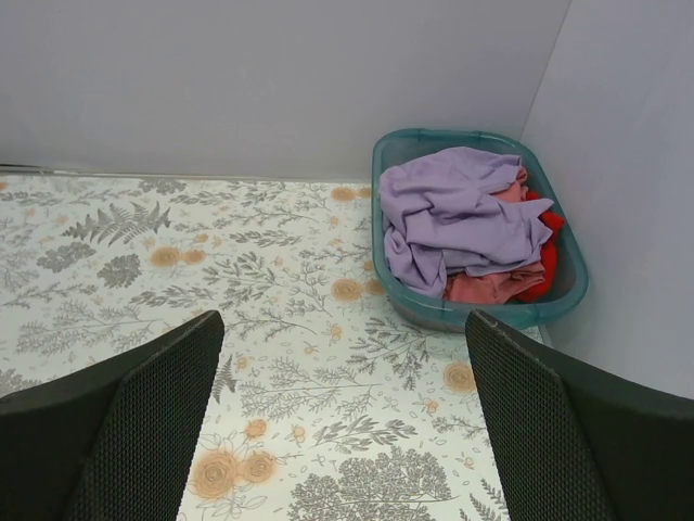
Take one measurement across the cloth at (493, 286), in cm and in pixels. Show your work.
Actual size: about 12.7 cm
Edge pixels: (444, 294), (544, 279)
Size in pixels = sqrt((544 - 444)^2 + (294 - 279)^2) = 101 px
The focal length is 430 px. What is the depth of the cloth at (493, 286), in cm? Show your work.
Depth = focal length * actual size / size in pixels = 430 * 12.7 / 101 = 54.1 cm
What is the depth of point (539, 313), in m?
0.452
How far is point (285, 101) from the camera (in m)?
0.664
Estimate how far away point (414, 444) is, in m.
0.437
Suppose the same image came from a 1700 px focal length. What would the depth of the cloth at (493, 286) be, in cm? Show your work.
Depth = focal length * actual size / size in pixels = 1700 * 12.7 / 101 = 213.8 cm
